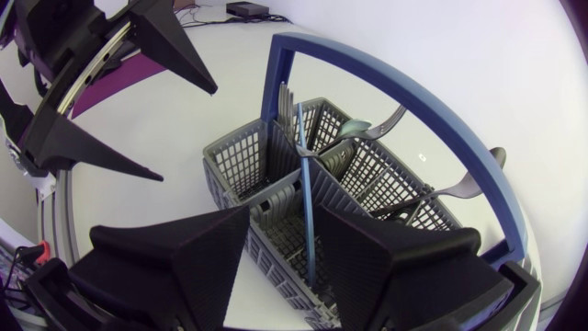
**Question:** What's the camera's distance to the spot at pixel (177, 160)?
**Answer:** around 0.300m

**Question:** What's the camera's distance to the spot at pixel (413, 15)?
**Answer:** around 0.422m

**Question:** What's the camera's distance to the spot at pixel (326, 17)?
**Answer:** around 0.670m

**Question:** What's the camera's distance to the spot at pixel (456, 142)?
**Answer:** around 0.065m

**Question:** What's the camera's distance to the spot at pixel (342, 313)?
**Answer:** around 0.082m

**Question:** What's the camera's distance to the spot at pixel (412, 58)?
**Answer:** around 0.507m

